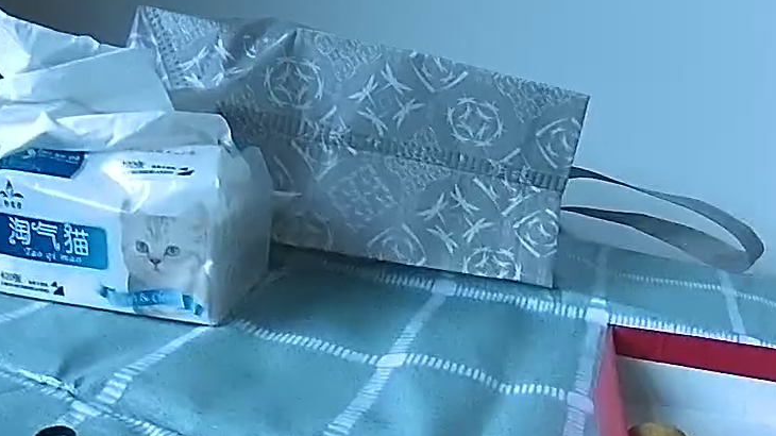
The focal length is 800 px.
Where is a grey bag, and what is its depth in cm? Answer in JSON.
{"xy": [402, 156], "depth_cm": 47.0}
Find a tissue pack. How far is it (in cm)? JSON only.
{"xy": [165, 234], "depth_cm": 35.9}
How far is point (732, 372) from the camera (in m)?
0.337
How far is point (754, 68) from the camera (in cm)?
64.5
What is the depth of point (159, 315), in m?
0.377
